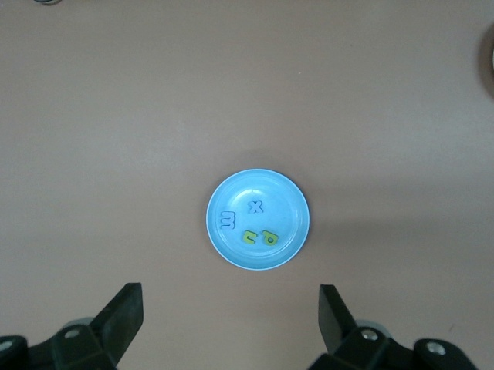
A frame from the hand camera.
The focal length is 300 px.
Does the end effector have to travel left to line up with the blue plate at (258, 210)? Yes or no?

No

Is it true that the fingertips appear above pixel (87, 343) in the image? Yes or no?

Yes

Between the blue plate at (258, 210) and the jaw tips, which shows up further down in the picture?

The jaw tips

